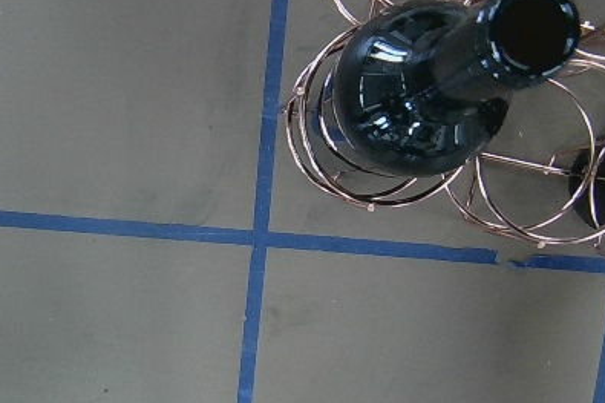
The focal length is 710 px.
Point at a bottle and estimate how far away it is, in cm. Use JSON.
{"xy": [426, 74], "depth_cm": 25.2}
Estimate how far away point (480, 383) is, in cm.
47.1
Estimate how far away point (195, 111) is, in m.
0.443
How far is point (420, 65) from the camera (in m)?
0.256
